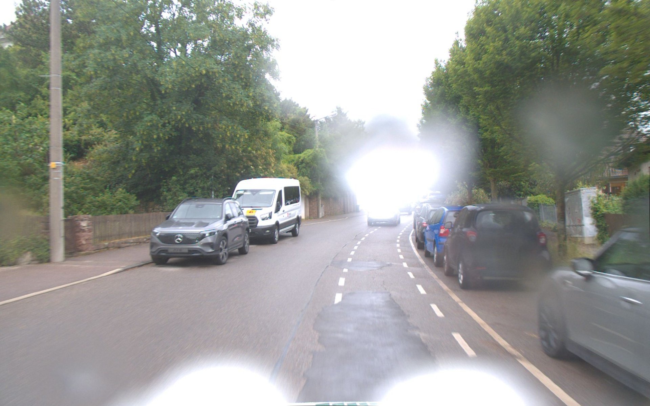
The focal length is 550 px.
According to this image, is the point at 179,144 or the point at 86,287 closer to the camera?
the point at 86,287

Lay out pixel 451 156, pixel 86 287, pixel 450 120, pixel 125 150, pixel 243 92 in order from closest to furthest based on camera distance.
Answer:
pixel 86 287, pixel 450 120, pixel 451 156, pixel 243 92, pixel 125 150

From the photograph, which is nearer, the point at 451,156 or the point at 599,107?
the point at 599,107

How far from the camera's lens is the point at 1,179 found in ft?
67.5

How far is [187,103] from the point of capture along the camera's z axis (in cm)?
2413

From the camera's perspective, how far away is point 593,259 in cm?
489

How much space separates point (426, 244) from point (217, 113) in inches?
602

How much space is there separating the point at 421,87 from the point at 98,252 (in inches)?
498

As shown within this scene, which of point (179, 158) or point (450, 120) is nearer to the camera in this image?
point (450, 120)

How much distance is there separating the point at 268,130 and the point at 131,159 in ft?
22.6

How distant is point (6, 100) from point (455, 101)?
3084 centimetres

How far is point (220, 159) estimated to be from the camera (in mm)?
27031

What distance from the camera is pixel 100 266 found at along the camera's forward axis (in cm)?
1345

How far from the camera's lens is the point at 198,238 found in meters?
13.4

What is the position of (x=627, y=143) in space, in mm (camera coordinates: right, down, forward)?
(6220, -1121, 11444)

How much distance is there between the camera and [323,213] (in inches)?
1979

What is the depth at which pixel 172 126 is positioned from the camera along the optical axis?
78.0ft

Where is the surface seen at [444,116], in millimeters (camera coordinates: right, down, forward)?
(4793, -3327, 22946)

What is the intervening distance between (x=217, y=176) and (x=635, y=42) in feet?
79.5

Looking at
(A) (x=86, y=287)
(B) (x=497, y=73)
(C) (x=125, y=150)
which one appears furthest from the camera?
(C) (x=125, y=150)

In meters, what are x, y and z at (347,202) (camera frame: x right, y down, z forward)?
(2.04, 0.35, 66.07)

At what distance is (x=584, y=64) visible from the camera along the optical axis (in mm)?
10548

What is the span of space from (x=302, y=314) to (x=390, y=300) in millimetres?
1737
